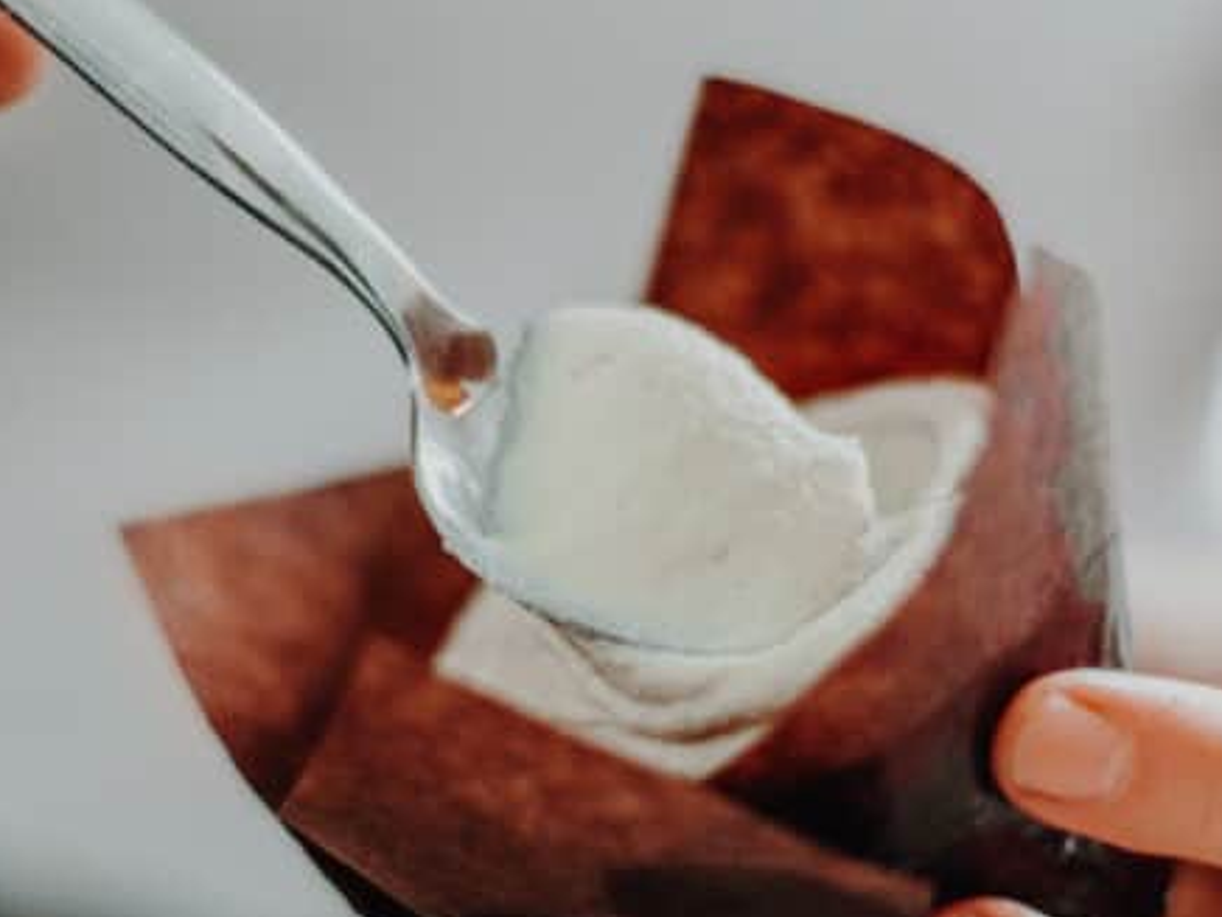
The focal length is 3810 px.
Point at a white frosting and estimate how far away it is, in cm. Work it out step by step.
Location: (763, 680)
Opposite edges: (550, 724), (987, 424)
Size in the image = sqrt((987 - 550)^2 + (724 - 424)^2) = 530 px
Physical size: about 5.0 cm
Distance from the camera = focal length * physical size / size in the image = 3810 * 5.0 / 530 = 35.9 cm
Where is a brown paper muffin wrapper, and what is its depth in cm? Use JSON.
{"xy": [822, 778], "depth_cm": 35.0}
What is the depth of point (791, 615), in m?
0.355
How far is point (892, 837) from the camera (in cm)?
35.4
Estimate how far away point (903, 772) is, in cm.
35.2
